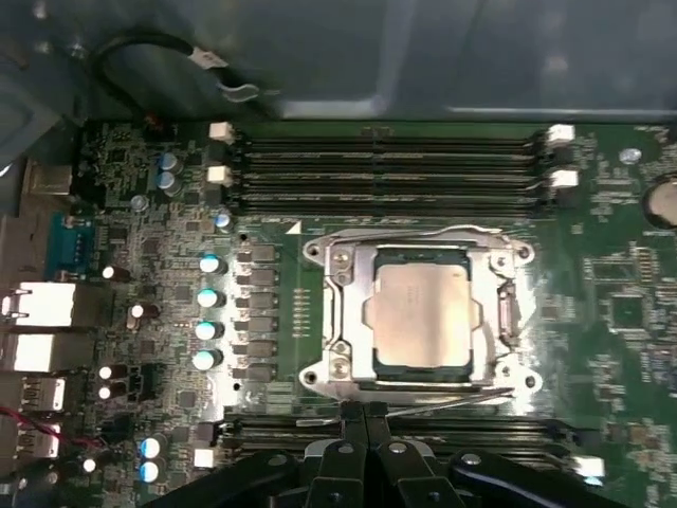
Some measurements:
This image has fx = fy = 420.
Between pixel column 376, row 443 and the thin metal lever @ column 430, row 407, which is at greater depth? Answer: The thin metal lever @ column 430, row 407 lies farther out.
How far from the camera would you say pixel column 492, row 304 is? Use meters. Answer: It's about 0.177 meters away.
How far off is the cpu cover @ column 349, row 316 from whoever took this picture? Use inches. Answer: Depth: 7.0 inches.
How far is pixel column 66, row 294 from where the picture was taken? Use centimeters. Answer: It's about 15.9 centimeters away.
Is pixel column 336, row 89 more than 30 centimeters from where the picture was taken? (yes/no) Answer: no
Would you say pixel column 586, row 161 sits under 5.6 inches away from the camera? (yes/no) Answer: no
